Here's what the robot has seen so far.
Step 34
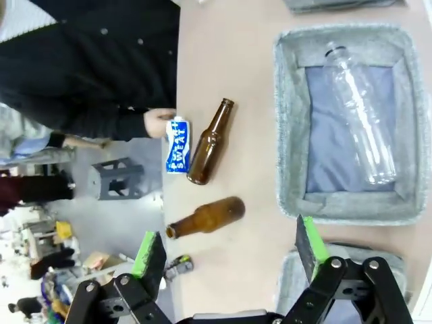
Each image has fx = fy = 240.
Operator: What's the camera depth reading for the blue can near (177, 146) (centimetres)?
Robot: 56.7 cm
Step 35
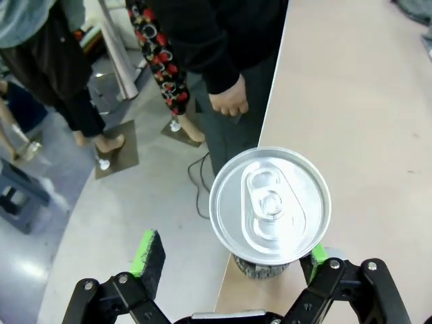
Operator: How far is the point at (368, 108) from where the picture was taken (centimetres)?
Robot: 25.3 cm
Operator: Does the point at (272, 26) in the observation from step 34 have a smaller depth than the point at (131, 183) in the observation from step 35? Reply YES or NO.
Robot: YES
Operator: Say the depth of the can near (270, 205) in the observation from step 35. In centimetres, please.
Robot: 11.2 cm
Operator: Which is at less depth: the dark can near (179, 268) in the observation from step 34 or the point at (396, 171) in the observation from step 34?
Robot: the point at (396, 171) in the observation from step 34
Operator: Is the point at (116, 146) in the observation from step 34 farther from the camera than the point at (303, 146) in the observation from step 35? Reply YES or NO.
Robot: YES
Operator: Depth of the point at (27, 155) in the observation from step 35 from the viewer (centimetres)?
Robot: 161.3 cm
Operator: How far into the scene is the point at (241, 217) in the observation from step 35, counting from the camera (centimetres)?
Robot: 11.3 cm
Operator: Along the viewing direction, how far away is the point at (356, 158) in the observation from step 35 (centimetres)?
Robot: 22.1 cm
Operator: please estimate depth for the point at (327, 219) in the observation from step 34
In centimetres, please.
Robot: 31.7 cm
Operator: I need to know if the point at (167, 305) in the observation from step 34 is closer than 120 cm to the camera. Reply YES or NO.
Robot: NO
